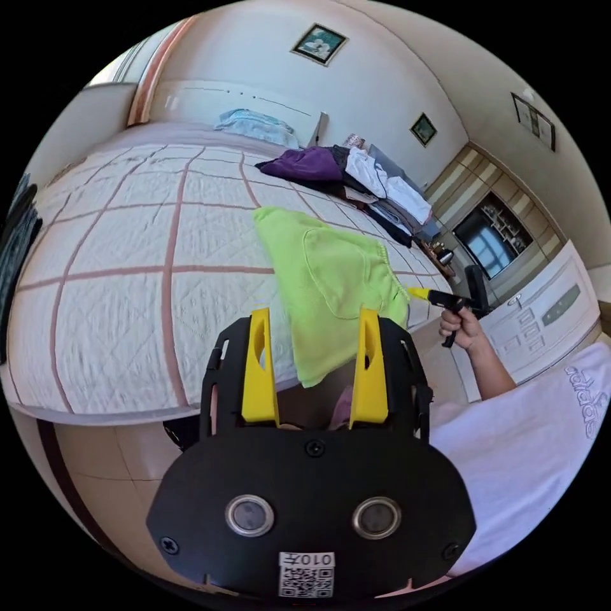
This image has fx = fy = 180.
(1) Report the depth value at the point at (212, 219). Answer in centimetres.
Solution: 29.5 cm
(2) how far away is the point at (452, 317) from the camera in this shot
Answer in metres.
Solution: 0.306 m
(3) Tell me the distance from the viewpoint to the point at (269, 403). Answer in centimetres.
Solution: 6.6 cm
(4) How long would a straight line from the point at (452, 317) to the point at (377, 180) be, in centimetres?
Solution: 76.4 cm
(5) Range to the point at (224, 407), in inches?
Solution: 2.5 in
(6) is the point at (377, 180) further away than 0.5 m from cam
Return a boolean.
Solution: true
